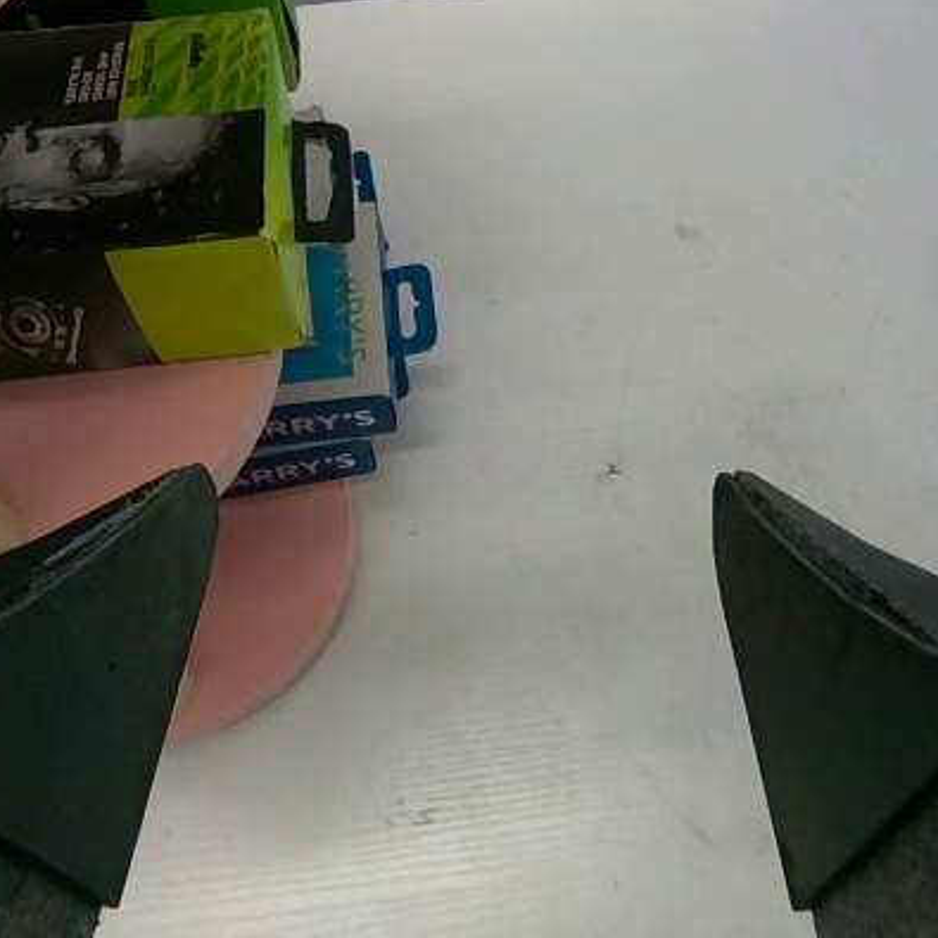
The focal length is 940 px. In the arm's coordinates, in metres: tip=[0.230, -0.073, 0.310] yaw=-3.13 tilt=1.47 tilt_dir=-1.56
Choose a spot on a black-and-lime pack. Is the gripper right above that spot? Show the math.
Black-and-lime pack: at (67, 200)
Where the gripper would land: (491, 806)
Gap right in the picture ≈ -0.115 m
Gap up in the picture ≈ 0.110 m
Picture right, in the arm's axes = (cos(yaw), sin(yaw)) = (cos(-3.13), sin(-3.13)) = (-1.000, -0.012)
Picture up, in the arm's axes = (-sin(yaw), cos(yaw)) = (0.012, -1.000)
Move = gap right * picture right + gap up * picture up = -0.115 * (-1.000, -0.012) + 0.110 * (0.012, -1.000) = (0.116, -0.109) m
New position = tip + move = (0.230, -0.073) + (0.116, -0.109) = (0.346, -0.182) m
Length of the move = sqrt(0.116^2 + (-0.109)^2) = 0.159 m
Lined up (within 0.02 m)? 0.159 >= 0.02, so no
